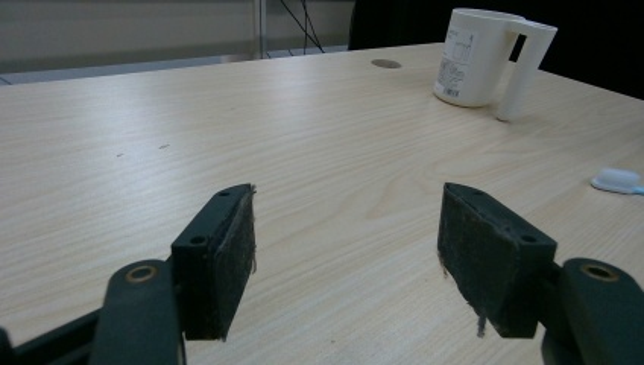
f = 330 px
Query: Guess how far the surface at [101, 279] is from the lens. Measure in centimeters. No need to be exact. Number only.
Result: 17
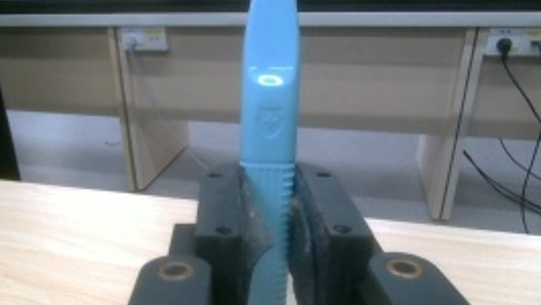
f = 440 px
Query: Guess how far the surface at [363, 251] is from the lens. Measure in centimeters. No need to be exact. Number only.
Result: 8
